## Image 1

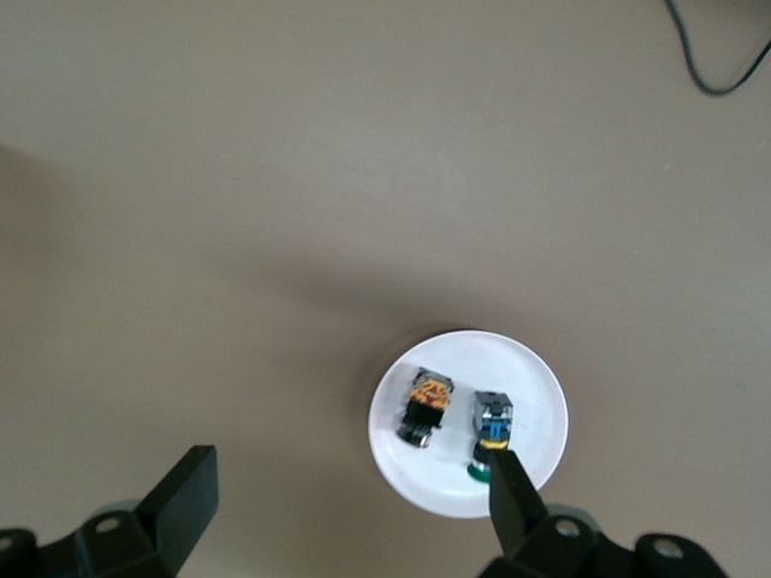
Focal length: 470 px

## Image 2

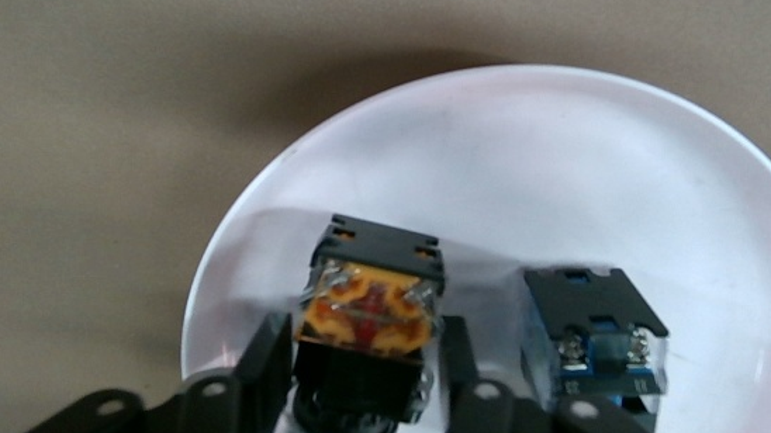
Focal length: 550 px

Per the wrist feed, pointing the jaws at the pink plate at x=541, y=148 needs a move up.
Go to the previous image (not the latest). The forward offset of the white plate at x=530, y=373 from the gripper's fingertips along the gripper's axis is 10.7 in.
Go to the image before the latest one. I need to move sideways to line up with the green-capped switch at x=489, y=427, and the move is 4.1 in right.
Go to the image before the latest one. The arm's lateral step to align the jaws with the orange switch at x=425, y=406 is 1.8 in right.
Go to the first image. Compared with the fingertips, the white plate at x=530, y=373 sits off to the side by 5.8 in right.
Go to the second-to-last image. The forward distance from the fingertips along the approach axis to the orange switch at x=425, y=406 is 9.7 in.
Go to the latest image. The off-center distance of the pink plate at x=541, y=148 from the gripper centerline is 1.9 in right.
